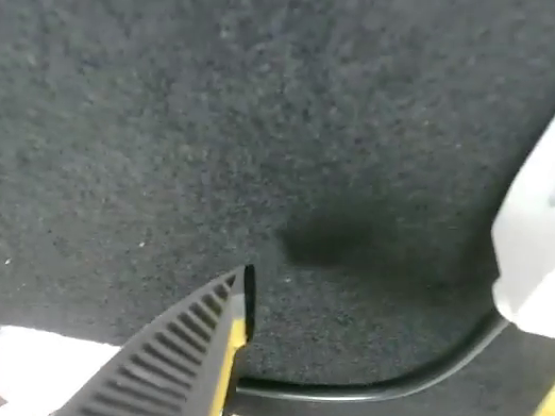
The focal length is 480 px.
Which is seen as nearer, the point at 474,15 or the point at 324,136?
the point at 474,15

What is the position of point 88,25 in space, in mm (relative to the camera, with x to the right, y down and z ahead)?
(-37, -36, 95)

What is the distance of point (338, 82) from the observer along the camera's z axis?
3.66 inches

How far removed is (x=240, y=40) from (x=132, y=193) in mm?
53

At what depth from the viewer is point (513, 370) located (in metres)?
0.148

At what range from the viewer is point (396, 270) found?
127 mm

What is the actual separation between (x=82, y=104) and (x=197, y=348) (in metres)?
0.060

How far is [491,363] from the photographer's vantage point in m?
0.147

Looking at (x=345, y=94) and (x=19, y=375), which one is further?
(x=19, y=375)

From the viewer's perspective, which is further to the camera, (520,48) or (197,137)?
(197,137)

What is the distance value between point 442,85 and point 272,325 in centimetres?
9.7

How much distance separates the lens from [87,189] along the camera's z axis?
12.8 cm

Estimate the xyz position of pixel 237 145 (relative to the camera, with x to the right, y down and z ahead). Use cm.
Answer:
(-0.9, -1.4, 10.8)

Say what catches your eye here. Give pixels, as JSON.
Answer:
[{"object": "curved black cable", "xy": [372, 387]}]

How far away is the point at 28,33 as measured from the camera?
0.326 feet

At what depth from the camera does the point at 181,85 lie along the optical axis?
101mm

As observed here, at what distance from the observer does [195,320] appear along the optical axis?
102 mm

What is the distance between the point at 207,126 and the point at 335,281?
0.190 feet
